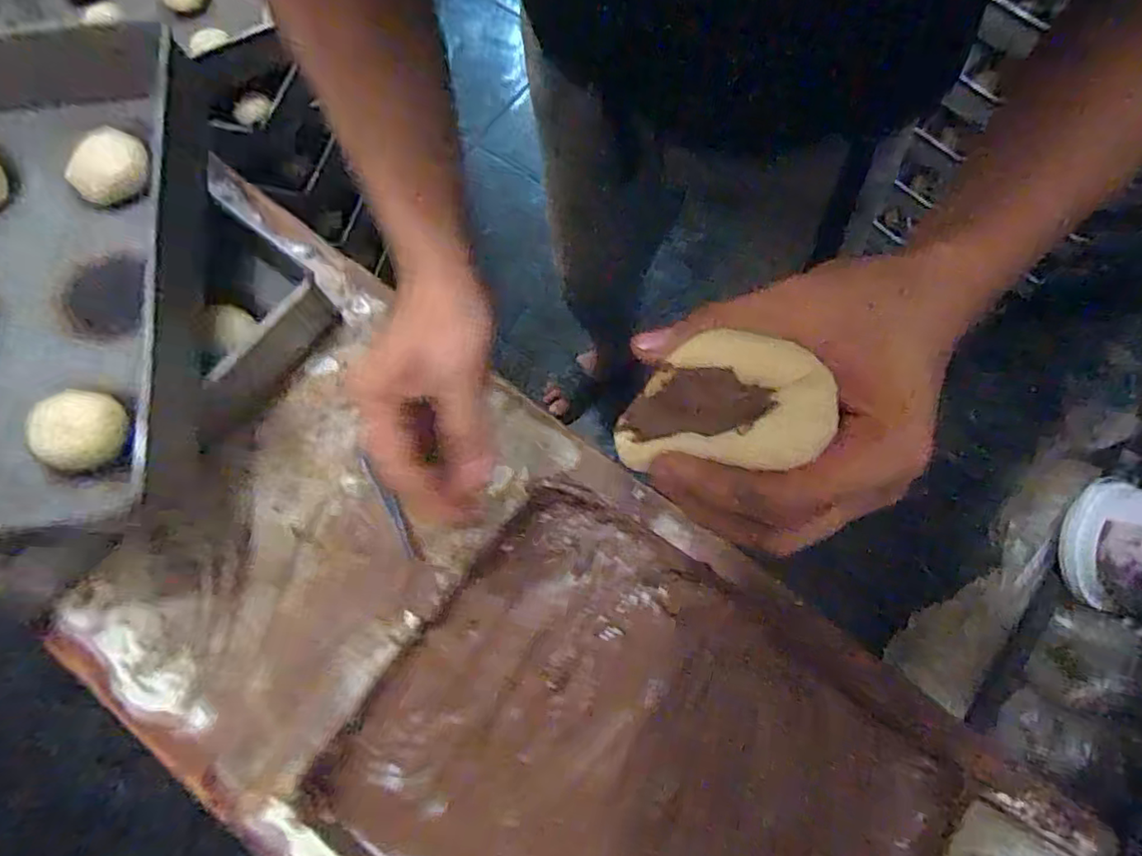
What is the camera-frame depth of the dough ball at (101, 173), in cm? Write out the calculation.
Opposite edges: (64, 168), (150, 168)
True span across the view ≈ 7.0 cm
Span in the image = 150 − 64 = 86 px
Focal length ≈ 600 px
Distance = focal length × true span / span in the image = 600 × 7.0 / 86 = 48.8 cm
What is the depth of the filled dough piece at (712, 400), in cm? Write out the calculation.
Opposite edges: (616, 423), (839, 420)
True span across the view ≈ 8.3 cm
Span in the image = √((839 − 616)² + (423 − 420)²) = 223 px
Distance = focal length × true span / span in the image = 600 × 8.3 / 223 = 22.3 cm
